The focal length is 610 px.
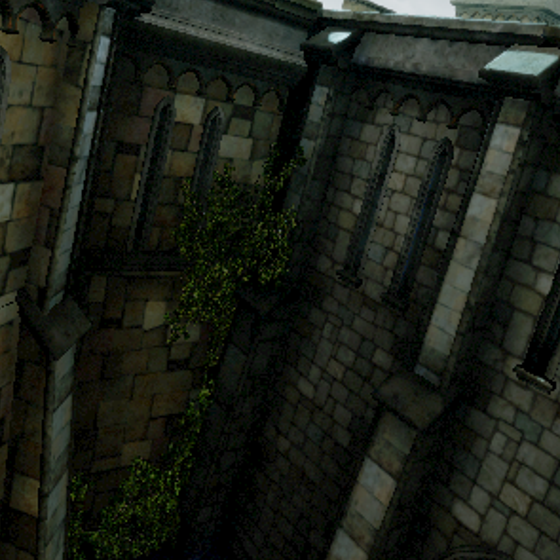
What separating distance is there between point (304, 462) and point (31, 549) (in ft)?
14.9

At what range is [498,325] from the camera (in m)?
8.43

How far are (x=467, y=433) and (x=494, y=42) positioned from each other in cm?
522

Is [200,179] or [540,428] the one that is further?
[200,179]

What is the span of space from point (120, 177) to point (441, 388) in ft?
18.0

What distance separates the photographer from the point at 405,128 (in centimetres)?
936

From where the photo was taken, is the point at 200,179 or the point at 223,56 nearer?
the point at 223,56

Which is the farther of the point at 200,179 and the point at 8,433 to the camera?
the point at 200,179

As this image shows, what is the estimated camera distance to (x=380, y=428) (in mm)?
8925

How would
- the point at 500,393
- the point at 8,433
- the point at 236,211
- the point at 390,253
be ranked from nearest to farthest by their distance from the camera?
1. the point at 8,433
2. the point at 500,393
3. the point at 390,253
4. the point at 236,211

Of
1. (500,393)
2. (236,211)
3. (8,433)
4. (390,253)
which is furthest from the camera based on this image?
(236,211)

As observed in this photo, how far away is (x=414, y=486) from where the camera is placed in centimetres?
895

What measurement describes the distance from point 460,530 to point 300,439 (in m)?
3.01

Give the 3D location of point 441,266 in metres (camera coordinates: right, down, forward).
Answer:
(2.14, -0.24, 8.45)

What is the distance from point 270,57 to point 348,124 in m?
1.74

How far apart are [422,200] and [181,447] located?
6.22 metres

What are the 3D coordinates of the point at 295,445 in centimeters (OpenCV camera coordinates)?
(21, 278, 1105)

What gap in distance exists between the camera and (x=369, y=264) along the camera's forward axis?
9986 millimetres

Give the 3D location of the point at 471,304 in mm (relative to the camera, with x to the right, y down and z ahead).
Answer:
(2424, 256, 8164)

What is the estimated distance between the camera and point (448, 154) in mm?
8827

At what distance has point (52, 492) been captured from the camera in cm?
832

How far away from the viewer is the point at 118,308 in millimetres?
9908

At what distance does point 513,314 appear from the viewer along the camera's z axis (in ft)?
27.2
